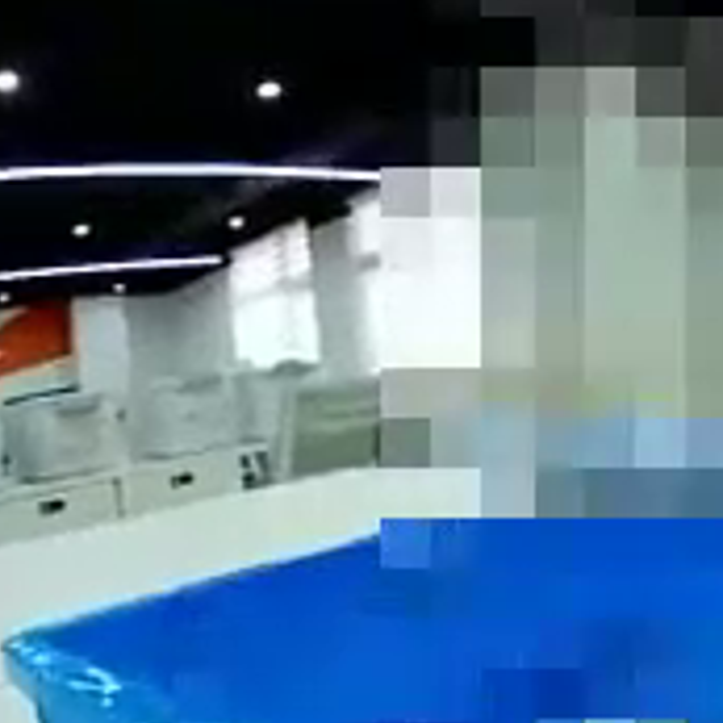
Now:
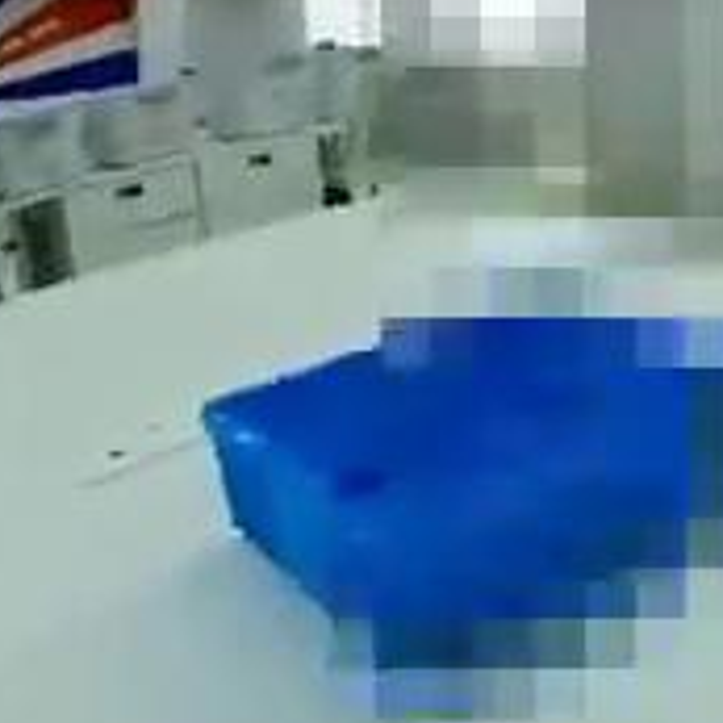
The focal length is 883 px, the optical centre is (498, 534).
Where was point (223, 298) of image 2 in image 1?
[96, 564]
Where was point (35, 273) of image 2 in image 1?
out of view
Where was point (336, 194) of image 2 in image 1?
hidden
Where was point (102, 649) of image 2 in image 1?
out of view
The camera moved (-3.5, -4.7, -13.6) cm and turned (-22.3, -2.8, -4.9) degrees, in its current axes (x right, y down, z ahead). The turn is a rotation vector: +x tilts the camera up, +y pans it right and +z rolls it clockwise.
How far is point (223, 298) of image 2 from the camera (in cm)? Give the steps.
Same point in image 1: (96, 564)
Lens distortion: too large to triangulate
Depth by eye ≈ 82.5 cm
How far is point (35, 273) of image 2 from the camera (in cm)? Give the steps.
Same point in image 1: out of view, so can't triangulate
Depth by eye ≈ 215.2 cm
